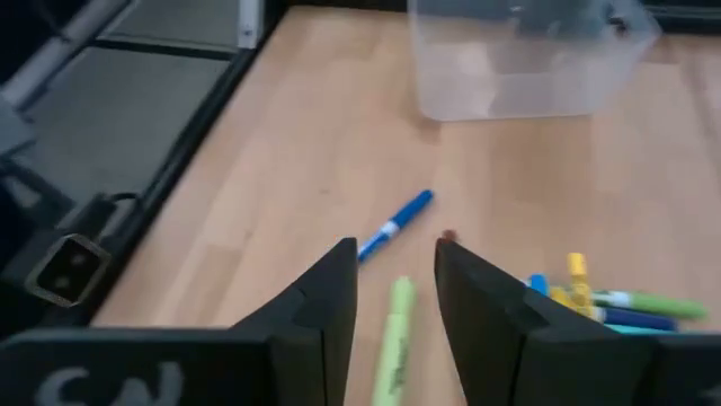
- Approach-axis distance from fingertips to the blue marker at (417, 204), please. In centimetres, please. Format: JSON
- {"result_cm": 19.1}
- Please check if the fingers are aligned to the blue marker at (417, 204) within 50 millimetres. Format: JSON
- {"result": false}
